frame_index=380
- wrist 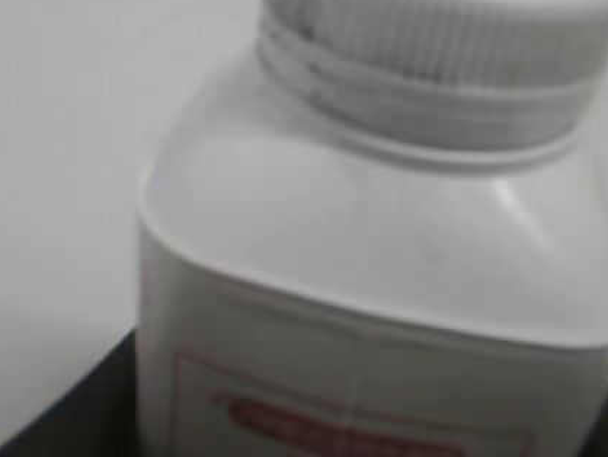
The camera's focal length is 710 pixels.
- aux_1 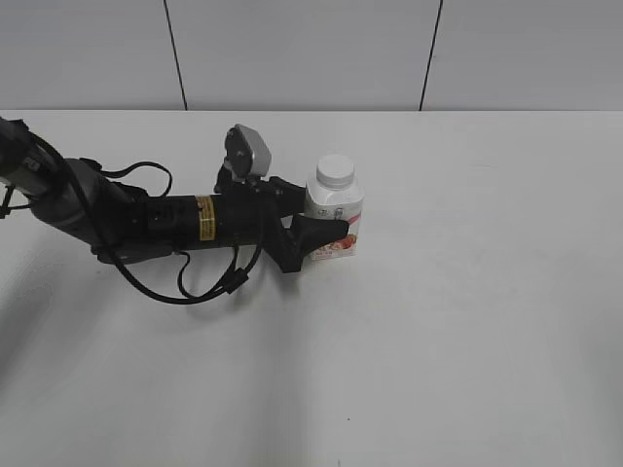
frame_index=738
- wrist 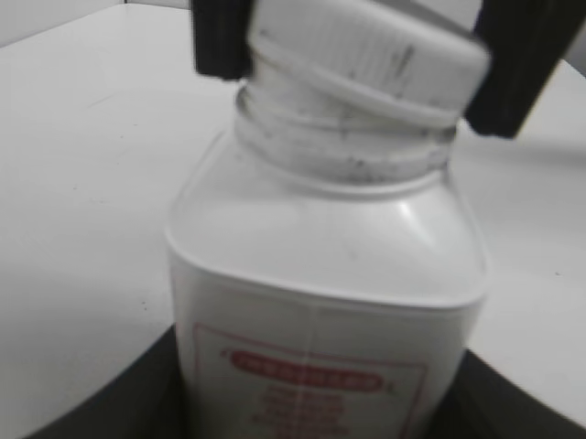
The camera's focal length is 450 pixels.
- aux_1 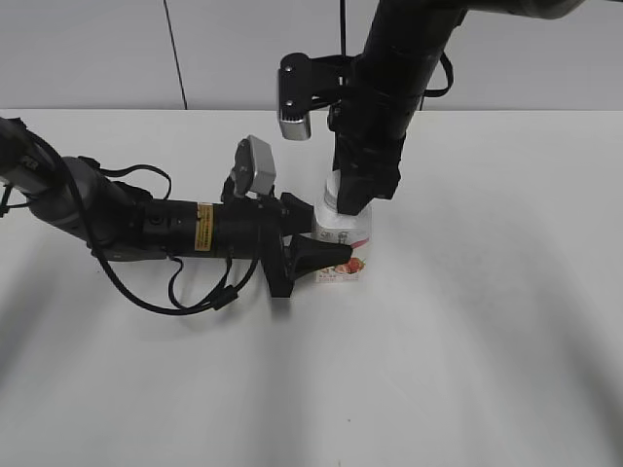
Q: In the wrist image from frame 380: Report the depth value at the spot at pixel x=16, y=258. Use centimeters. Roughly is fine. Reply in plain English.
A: The camera is 21 cm from the spot at pixel x=16, y=258.
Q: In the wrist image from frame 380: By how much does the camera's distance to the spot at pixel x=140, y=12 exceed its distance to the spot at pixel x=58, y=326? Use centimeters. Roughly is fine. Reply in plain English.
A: My estimate is 17 cm.
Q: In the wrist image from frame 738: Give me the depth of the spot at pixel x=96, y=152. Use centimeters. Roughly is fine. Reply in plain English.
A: That's 30 cm.
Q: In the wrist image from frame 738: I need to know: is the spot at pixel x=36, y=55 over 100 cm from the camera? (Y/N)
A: N
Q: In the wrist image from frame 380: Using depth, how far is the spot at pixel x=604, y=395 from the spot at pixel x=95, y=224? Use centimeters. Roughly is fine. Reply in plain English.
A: Approximately 17 cm.
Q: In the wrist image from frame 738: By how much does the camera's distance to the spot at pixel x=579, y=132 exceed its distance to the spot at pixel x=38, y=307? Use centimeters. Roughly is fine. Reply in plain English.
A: Just about 21 cm.
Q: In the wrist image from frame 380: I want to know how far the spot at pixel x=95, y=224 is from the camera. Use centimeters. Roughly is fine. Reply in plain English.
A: That's 23 cm.
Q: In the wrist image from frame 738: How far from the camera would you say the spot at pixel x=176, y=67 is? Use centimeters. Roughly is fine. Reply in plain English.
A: Depth: 45 cm.
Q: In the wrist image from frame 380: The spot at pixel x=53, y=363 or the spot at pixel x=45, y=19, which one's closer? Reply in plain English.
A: Pretty sure it's the spot at pixel x=53, y=363.
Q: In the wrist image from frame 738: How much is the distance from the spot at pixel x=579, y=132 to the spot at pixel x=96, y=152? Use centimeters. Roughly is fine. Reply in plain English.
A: They're about 39 cm apart.
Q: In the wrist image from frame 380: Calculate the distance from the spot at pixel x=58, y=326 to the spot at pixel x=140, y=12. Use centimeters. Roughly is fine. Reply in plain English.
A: Just about 22 cm.
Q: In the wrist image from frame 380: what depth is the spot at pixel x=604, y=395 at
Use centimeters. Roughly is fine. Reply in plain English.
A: Close to 9 cm.
